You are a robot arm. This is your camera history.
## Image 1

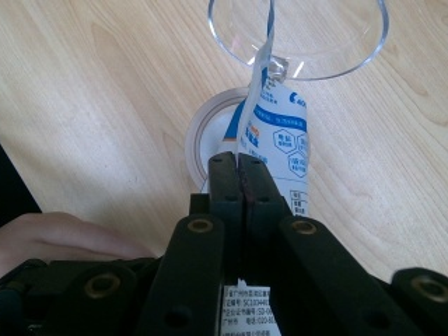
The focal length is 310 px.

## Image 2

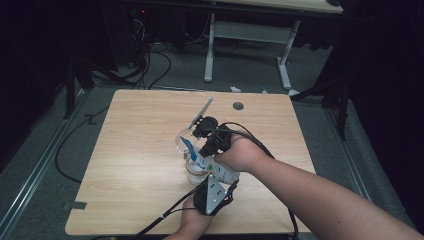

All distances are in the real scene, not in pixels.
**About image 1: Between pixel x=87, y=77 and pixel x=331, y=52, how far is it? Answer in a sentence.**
The Euclidean distance from pixel x=331, y=52 to pixel x=87, y=77 measures 23.0 centimeters.

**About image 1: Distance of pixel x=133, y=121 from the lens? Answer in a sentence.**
Seen from the camera, pixel x=133, y=121 lies at a depth of 28.3 centimeters.

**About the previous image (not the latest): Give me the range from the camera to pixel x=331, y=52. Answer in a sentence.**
Judging by eye, pixel x=331, y=52 is 28.7 centimeters from the camera.

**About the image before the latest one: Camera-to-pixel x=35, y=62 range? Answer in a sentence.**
From where the picture was taken, pixel x=35, y=62 is about 28.2 centimeters away.

